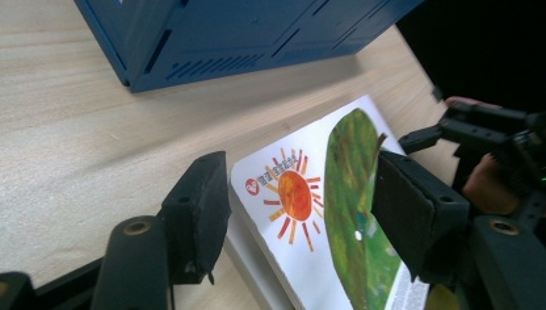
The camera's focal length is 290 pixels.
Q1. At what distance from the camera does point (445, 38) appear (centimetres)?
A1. 55.9

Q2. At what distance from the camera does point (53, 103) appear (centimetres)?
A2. 10.4

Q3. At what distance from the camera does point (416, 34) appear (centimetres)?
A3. 58.5

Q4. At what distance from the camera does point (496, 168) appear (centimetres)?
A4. 23.2

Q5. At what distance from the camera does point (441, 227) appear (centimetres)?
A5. 6.7

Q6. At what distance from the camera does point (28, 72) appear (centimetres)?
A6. 10.3

